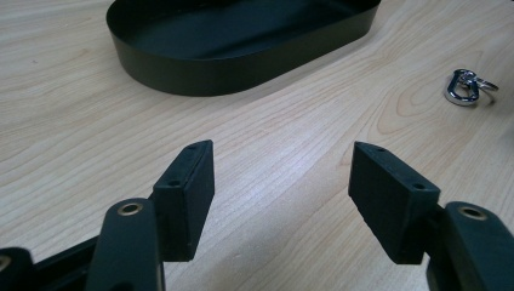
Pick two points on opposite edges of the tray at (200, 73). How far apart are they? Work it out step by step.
Actual size ≈ 19.1 cm
Edge pixels: (116, 48), (336, 48)
Size in the image = 336 - 116 = 220 px
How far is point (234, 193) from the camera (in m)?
0.145
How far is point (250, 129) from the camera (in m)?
0.179
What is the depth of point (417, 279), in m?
0.121
